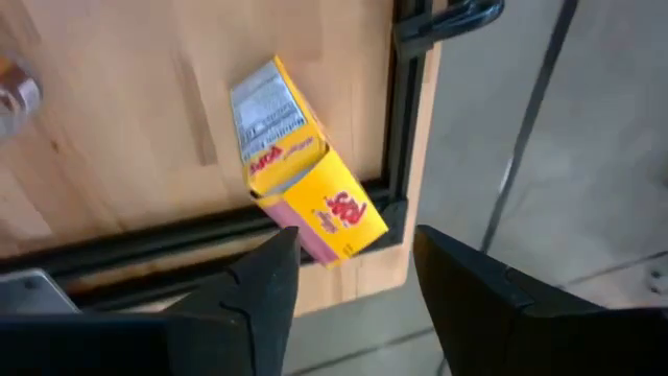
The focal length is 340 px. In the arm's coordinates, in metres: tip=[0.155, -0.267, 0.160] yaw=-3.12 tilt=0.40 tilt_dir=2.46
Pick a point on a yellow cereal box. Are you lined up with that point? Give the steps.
Yellow cereal box: pixel (307, 191)
Where the gripper would land: (327, 174)
Offset right in the picture ~ -0.009 m
Offset up in the picture ~ -0.007 m
Picture right, in the arm's axes = (cos(yaw), sin(yaw)) = (cos(-3.12), sin(-3.12)) = (-1.000, -0.022)
Picture up, in the arm's axes = (-sin(yaw), cos(yaw)) = (0.022, -1.000)
Move = offset right * picture right + offset up * picture up = -0.009 * (-1.000, -0.022) + (-0.007) * (0.022, -1.000) = (0.009, 0.007) m
Target = tip + move = (0.155, -0.267) + (0.009, 0.007) = (0.164, -0.260) m
Length of the move = sqrt(0.009**2 + 0.007**2) = 0.011 m
Lined up (within 0.02 m)? 0.011 < 0.02, so yes
